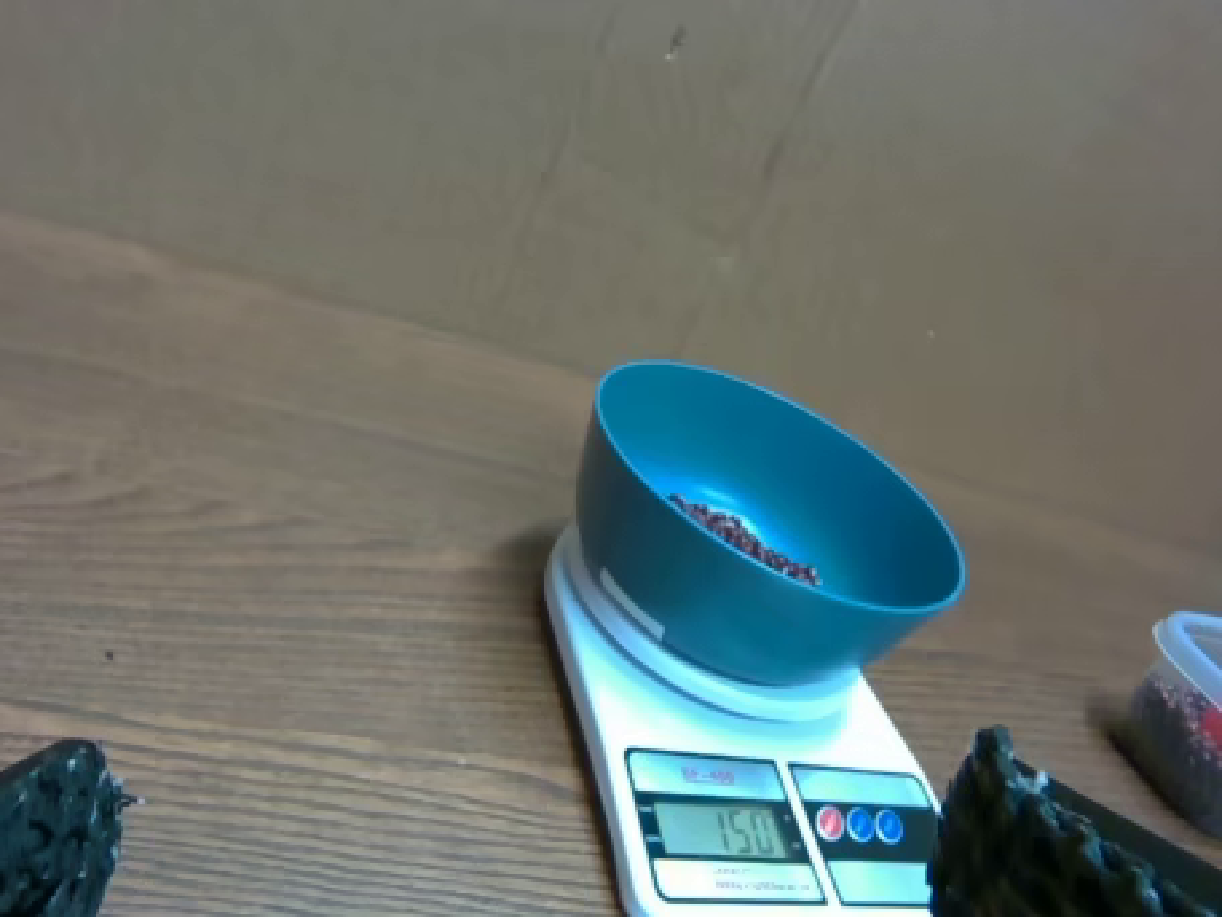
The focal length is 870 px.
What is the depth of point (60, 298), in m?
0.46
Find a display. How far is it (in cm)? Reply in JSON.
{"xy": [706, 829], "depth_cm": 30.2}
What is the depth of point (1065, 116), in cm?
61.4
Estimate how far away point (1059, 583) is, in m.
0.67
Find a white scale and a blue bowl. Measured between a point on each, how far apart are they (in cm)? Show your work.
White scale: pixel (770, 805), depth ≈ 32.2 cm
Blue bowl: pixel (698, 438), depth ≈ 43.6 cm
Gap in the image plane ≈ 14.3 cm
Depth gap = 43.6 − 32.2 = 11.4 cm
Distance = √(gap in the image plane² + depth gap²) = √(14.3² + 11.4²) = 18.3 cm
